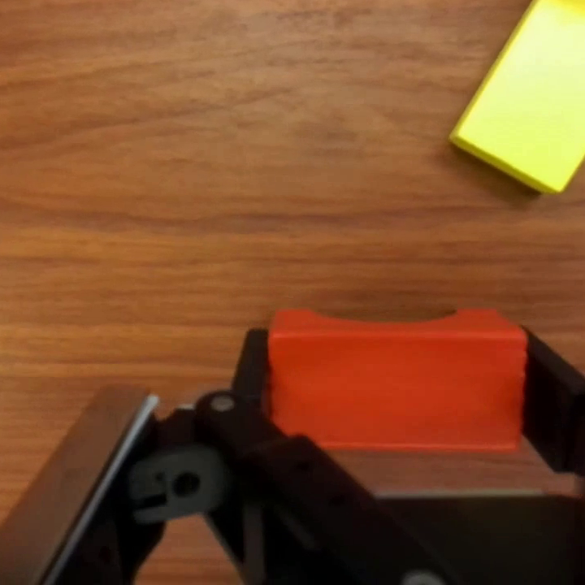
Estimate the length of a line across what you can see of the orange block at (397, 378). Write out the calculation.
Physical size: about 3.2 cm
Opposite edges: (397, 323), (397, 449)
Size in the image = 449 - 323 = 126 px
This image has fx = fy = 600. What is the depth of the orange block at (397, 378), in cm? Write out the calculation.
Depth = focal length * physical size / size in the image = 600 * 3.2 / 126 = 15.2 cm
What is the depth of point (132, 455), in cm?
10.4
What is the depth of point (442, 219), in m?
0.171
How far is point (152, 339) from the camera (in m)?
0.190
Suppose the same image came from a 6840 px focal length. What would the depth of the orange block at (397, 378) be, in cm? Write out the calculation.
Depth = focal length * physical size / size in the image = 6840 * 3.2 / 126 = 173.7 cm
